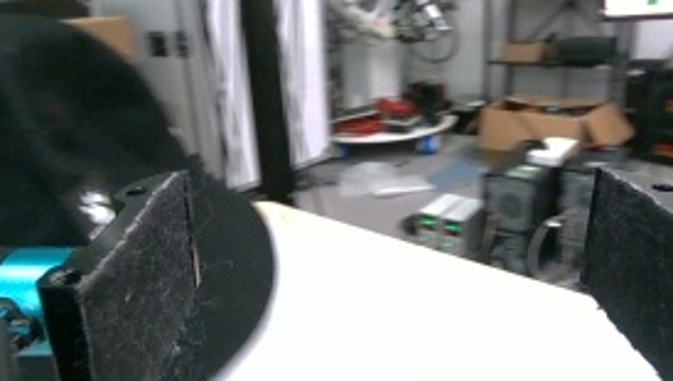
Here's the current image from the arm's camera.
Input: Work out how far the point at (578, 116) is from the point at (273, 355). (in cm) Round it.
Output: 249
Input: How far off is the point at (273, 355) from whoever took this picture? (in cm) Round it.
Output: 45
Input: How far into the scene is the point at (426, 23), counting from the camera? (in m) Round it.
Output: 3.12
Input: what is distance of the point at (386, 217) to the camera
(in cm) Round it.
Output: 240
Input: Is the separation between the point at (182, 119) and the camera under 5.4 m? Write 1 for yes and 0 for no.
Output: 1
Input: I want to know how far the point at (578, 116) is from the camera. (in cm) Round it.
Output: 257
